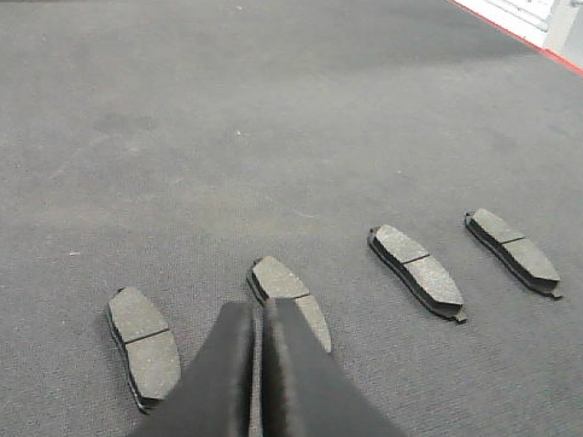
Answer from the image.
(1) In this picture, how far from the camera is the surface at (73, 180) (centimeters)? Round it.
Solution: 54 cm.
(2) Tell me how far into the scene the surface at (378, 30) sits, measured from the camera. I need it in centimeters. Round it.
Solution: 100 cm.
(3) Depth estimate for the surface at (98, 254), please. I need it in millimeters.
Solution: 472 mm.
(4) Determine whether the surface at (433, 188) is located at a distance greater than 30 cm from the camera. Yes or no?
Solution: Yes.
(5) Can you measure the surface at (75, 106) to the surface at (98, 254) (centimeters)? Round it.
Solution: 25 cm.
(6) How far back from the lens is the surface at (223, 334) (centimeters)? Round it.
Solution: 11 cm.
